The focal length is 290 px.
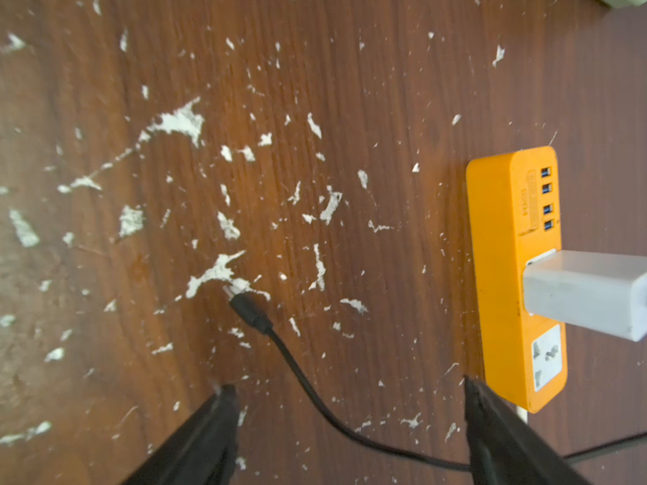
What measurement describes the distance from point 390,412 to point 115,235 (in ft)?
0.527

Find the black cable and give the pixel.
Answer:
(305, 386)

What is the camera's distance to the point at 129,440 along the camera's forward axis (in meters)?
0.118

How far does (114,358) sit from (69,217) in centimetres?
5.0

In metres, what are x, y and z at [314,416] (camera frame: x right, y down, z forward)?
(-0.004, 0.083, 0.149)

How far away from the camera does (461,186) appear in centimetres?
18.6

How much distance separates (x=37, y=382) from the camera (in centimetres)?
10.7

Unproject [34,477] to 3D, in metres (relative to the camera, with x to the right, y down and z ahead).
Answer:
(-0.098, 0.075, 0.108)

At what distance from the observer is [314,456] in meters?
0.150

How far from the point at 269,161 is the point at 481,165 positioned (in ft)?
0.429

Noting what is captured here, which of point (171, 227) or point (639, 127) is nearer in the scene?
point (171, 227)

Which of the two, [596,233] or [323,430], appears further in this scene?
[596,233]

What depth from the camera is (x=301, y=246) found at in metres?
0.143

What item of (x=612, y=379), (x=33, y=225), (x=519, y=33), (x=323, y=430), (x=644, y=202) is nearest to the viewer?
(x=33, y=225)

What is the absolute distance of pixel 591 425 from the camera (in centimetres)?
27.3

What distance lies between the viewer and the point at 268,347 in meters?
0.139

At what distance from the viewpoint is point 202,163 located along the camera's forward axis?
12.5 centimetres
